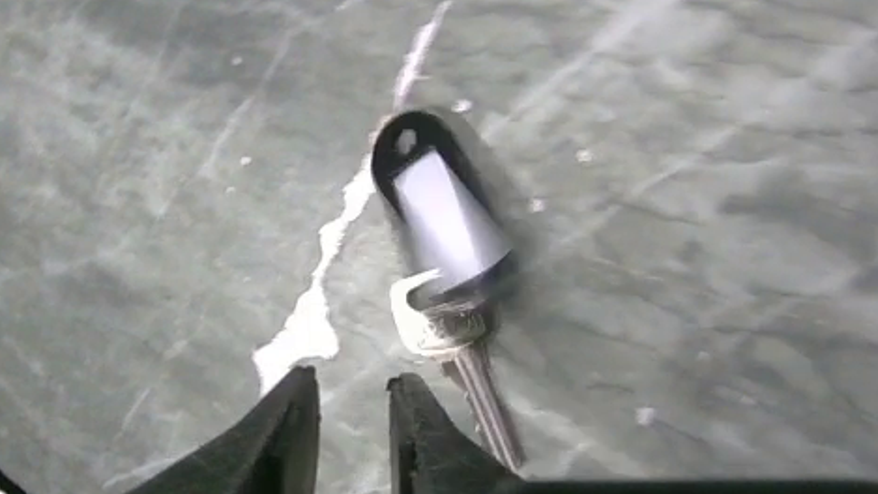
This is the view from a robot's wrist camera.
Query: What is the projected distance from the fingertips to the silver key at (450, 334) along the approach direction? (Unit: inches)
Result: Roughly 0.8 inches ahead of the tips.
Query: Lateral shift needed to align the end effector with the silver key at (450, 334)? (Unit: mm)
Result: For the silver key at (450, 334): 19 millimetres to the right.
